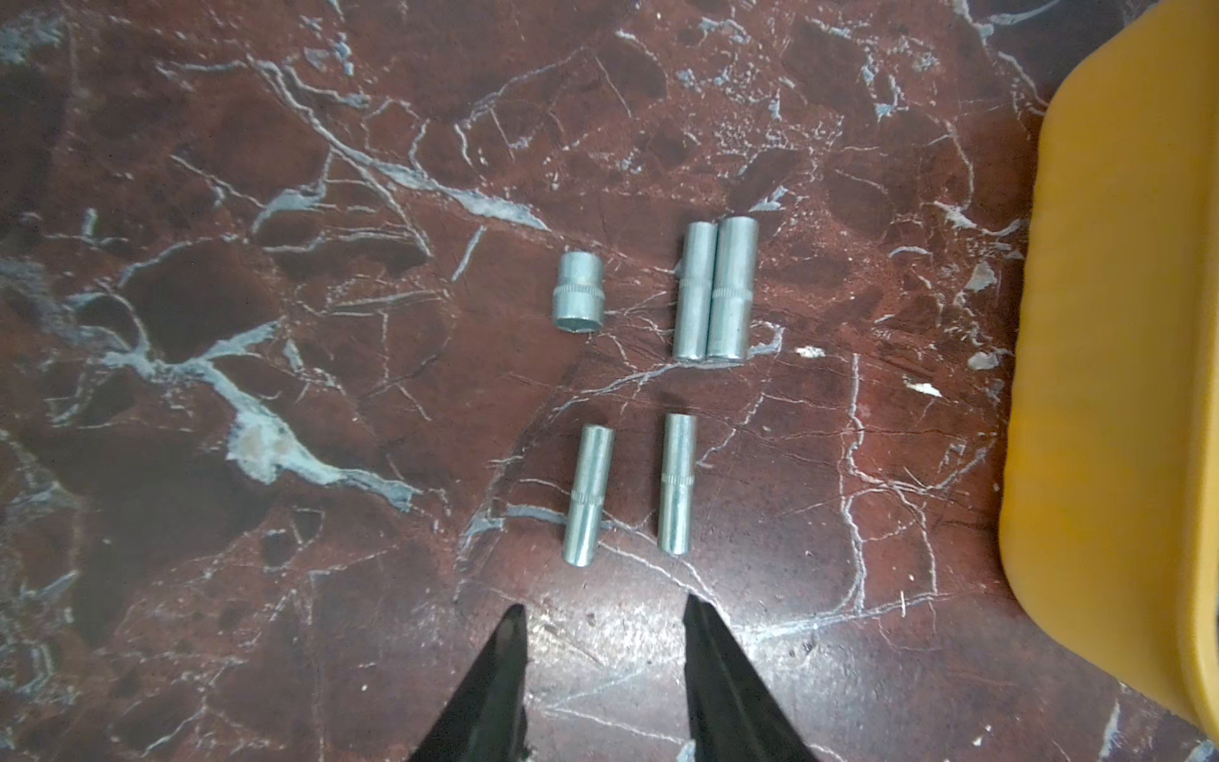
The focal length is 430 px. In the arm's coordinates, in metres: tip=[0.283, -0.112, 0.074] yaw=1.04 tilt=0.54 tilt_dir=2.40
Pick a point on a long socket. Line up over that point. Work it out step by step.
Long socket: at (590, 482)
Spot straight below the gripper: (589, 544)
Error right in the picture ≈ 0.000 m
Error up in the picture ≈ 0.020 m
Picture right, in the arm's axes = (cos(yaw), sin(yaw)) = (cos(1.04), sin(1.04)) = (0.506, 0.862)
Picture up, in the arm's axes = (-sin(yaw), cos(yaw)) = (-0.862, 0.506)
Move = error right × picture right + error up × picture up = 0.000 × (0.506, 0.862) + 0.020 × (-0.862, 0.506) = (-0.017, 0.010) m
New position = tip + move = (0.283, -0.112) + (-0.017, 0.010) = (0.266, -0.102) m
Distance to move = √((-0.017)² + 0.010²) = 0.01972 m
Already lined up (within 0.02 m)? 0.01972 < 0.02, so yes
